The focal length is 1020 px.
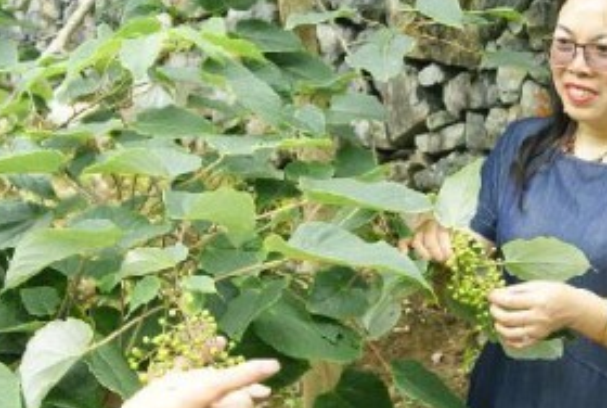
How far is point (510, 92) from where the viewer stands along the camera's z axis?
13.1 ft

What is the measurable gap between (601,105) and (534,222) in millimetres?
239

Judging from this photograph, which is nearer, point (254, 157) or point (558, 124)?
point (254, 157)

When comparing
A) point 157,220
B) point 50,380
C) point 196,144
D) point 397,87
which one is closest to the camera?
point 50,380

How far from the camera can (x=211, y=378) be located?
0.93 m

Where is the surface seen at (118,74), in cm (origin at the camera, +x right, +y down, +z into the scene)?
(-28, -19, 153)

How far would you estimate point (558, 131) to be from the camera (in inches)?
77.0

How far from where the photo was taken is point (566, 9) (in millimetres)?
1817

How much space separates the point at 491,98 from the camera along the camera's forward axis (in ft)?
13.4

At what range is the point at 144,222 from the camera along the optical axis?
3.93 ft

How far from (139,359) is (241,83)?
410mm

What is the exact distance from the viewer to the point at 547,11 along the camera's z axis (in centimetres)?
374

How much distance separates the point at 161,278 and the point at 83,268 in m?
0.11

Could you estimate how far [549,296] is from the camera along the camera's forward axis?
4.94 feet

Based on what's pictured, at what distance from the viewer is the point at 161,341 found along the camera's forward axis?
1077 millimetres

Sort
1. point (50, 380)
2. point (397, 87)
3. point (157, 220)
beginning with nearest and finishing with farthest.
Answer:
1. point (50, 380)
2. point (157, 220)
3. point (397, 87)

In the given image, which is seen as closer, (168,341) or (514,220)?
(168,341)

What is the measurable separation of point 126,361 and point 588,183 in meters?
0.99

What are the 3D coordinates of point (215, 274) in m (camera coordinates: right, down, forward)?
(-0.10, 0.08, 1.17)

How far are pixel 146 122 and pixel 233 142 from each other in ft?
0.53

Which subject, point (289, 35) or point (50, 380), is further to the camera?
point (289, 35)

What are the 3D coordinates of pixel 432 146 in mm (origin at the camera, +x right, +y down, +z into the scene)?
(558, -247, 4387)

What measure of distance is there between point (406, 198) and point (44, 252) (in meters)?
0.40
